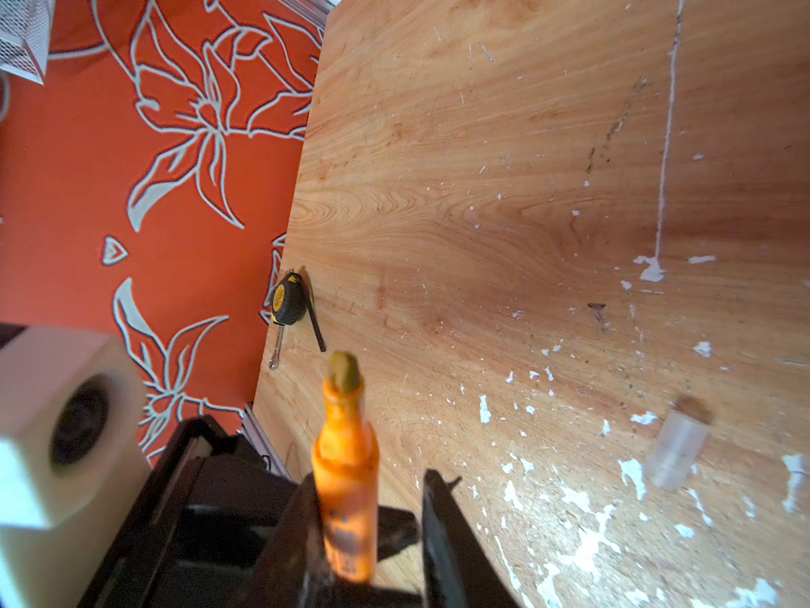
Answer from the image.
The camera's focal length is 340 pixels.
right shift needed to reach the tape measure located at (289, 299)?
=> no
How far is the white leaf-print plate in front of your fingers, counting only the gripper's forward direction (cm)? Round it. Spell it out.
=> no white leaf-print plate in view
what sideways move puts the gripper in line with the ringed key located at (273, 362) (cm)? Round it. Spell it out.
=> not in the image
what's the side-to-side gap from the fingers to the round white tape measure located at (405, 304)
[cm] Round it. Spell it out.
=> no round white tape measure in view
